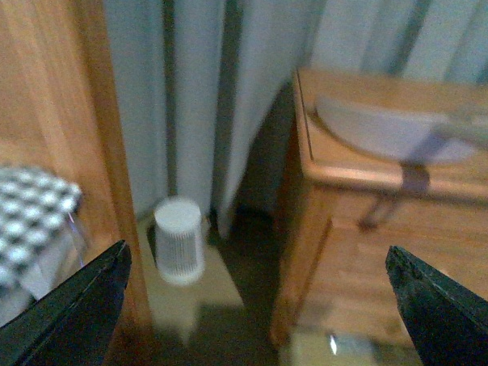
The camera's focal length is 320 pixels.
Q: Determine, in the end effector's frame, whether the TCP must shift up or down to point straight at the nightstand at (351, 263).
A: down
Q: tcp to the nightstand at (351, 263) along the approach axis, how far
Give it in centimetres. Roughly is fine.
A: 27
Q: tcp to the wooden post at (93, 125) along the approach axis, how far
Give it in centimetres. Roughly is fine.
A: 21
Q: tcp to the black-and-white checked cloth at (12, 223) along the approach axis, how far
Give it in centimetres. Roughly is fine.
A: 15
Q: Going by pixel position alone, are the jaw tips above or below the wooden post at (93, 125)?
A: below
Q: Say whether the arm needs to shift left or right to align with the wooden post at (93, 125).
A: left
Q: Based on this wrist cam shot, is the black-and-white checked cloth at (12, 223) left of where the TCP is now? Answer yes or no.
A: yes
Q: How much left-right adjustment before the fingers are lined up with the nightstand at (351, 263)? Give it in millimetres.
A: right 170
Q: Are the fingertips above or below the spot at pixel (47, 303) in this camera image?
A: above
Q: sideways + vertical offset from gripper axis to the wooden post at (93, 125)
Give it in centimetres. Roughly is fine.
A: left 14, down 3
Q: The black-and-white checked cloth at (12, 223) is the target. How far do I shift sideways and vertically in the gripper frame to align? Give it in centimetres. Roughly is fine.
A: left 20, down 10
